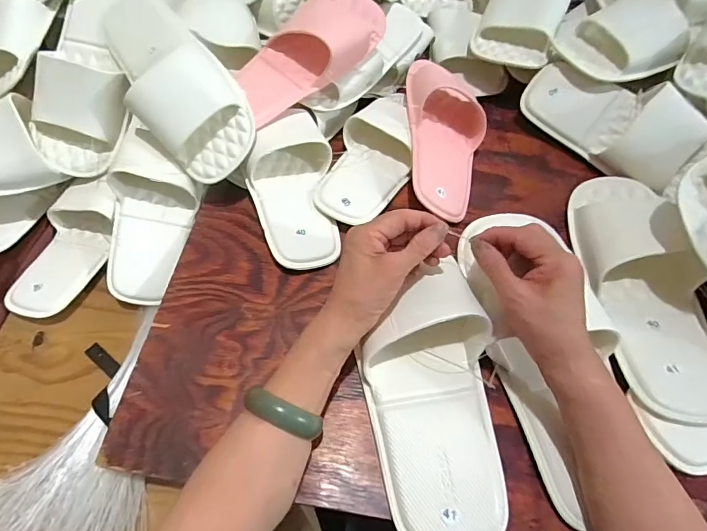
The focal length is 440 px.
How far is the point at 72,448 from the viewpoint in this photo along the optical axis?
15.56 inches

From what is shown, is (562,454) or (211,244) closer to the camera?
(562,454)

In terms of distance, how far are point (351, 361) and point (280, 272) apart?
12.2 centimetres

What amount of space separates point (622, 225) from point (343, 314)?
0.309 m

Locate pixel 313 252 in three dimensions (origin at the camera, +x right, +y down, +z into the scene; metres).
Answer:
(-0.042, -0.014, 0.458)

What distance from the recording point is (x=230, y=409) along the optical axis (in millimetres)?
387

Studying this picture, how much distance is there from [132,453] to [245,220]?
0.252 meters

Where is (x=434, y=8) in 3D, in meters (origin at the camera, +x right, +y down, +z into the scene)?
(0.121, -0.387, 0.653)

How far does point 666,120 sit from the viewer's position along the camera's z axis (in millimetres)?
493

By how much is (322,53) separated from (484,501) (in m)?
0.450

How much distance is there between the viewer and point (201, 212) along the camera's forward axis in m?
0.502

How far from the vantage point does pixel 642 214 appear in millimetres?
453

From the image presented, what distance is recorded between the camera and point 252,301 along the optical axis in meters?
0.444

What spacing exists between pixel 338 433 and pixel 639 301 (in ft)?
1.041

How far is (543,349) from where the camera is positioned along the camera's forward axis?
33.1 centimetres

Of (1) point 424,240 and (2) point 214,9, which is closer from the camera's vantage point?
(1) point 424,240

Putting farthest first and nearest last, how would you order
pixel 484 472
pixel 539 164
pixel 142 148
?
pixel 539 164 → pixel 142 148 → pixel 484 472

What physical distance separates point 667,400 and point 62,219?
0.655 meters

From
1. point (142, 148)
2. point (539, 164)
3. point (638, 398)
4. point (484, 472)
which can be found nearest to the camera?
point (484, 472)

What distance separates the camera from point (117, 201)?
48.1 cm

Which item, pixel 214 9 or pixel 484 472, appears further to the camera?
pixel 214 9

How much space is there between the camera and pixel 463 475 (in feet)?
1.152

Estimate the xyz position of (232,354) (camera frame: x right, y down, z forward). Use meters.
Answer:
(-0.115, 0.084, 0.414)
